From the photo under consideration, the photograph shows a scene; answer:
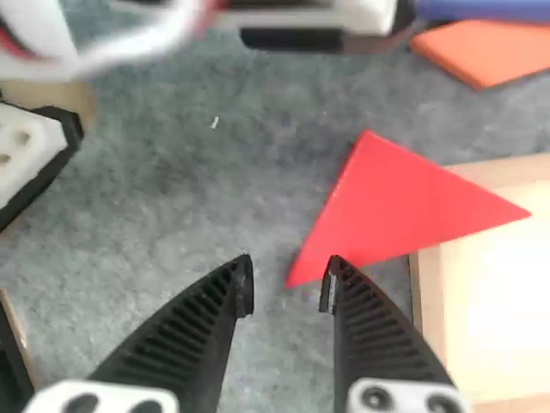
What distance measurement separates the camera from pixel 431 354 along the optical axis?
86 millimetres

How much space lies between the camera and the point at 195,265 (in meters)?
0.164

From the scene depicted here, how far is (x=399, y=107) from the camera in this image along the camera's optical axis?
0.533 ft

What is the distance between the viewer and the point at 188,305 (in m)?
0.101

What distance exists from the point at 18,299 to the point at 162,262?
0.061 metres

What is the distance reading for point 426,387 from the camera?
0.075 metres

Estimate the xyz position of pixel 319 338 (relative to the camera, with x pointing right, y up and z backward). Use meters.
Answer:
(0.021, -0.060, -0.173)

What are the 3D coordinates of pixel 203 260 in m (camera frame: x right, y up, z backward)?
(-0.029, -0.025, -0.165)

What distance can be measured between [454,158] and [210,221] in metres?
0.107

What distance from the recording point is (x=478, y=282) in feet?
0.575

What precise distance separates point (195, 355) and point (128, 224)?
8.8cm

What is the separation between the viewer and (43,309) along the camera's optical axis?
0.163 metres

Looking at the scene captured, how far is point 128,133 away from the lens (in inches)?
6.18

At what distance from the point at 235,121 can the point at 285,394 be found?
12.1 centimetres

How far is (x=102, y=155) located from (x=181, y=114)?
0.117 ft

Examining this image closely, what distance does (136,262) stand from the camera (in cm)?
16.3

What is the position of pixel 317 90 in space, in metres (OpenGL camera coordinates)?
(0.019, 0.045, -0.160)
